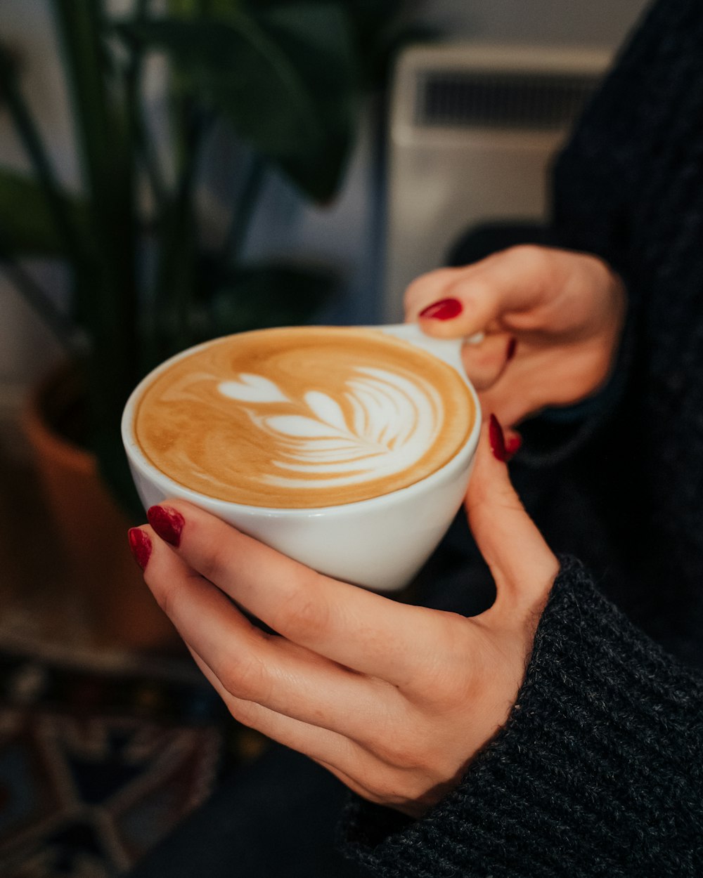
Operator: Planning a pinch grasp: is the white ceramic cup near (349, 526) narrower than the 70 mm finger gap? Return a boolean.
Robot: False
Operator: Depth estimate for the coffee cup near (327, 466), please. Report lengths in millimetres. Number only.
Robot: 305
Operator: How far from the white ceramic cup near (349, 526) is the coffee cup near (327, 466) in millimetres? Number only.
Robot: 30
